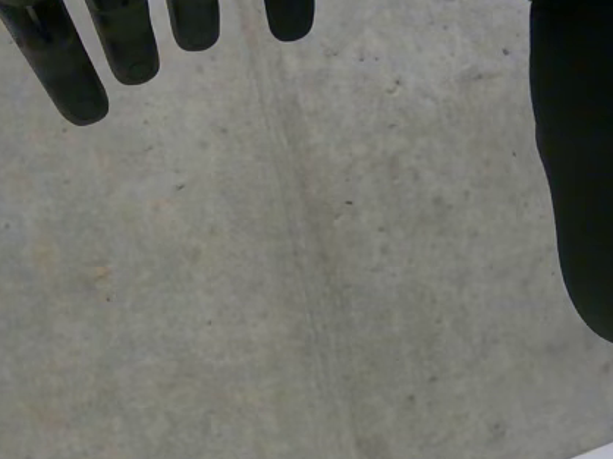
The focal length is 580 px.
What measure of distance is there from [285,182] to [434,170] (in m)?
0.213

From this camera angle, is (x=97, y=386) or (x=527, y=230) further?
(x=527, y=230)

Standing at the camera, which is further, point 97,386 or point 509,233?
point 509,233

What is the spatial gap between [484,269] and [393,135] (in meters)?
0.226

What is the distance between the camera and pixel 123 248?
0.688 metres

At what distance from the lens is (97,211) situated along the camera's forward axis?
0.684m

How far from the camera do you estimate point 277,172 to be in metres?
0.745

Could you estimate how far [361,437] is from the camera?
73.8cm

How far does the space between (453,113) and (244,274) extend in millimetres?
373

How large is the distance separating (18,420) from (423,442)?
1.643ft

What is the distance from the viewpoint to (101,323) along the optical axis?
2.210ft

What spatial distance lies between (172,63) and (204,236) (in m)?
0.220

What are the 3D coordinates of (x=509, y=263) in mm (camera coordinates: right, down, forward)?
(289, 48, 817)

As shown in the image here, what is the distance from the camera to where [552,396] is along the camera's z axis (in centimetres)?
81.4

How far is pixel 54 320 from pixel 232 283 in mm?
210

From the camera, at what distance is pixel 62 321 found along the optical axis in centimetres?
66.3

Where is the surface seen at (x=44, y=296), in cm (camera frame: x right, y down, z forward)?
(-30.2, 7.8, 66.0)

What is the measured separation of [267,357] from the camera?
2.357 feet

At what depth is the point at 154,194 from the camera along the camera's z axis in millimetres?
703

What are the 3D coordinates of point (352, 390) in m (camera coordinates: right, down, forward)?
(0.060, 0.210, 0.742)

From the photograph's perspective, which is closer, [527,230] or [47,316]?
[47,316]
